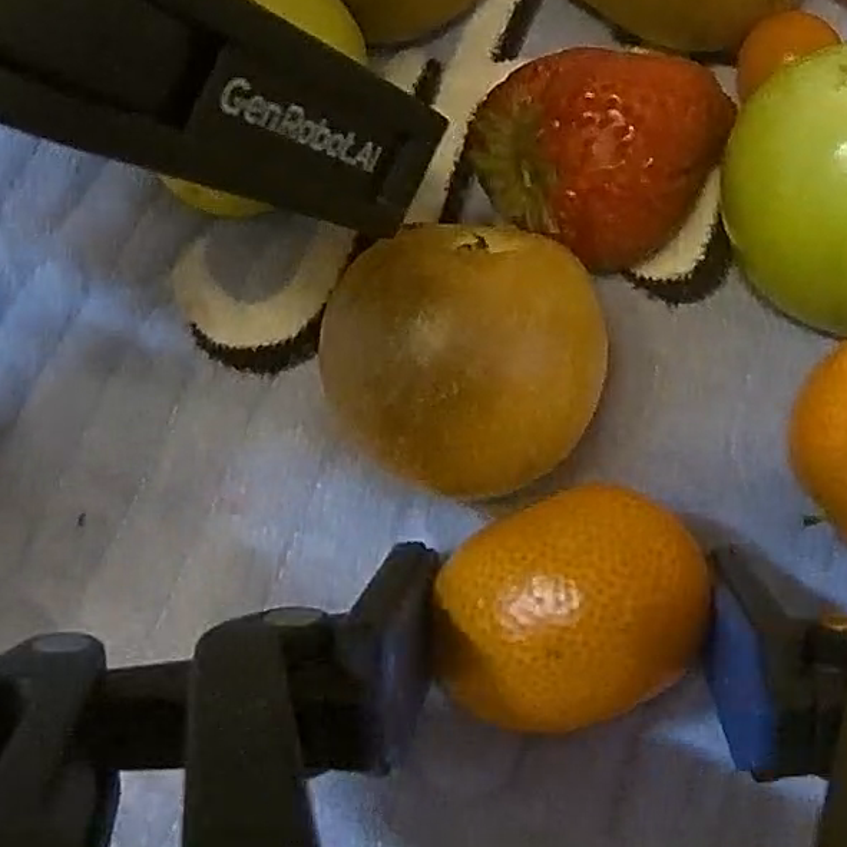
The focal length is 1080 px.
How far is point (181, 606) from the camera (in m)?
0.161
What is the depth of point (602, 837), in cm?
13.9
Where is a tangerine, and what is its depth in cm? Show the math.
Pixel: (569, 601)
Edges: (521, 510), (618, 716)
Size in pixels = √((618 − 521)² + (716 − 510)²) = 228 px
Real size ≈ 2.7 cm
Depth = focal length × real size ÷ size in pixels = 1080 × 2.7 ÷ 228 = 12.8 cm
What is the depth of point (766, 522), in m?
0.164
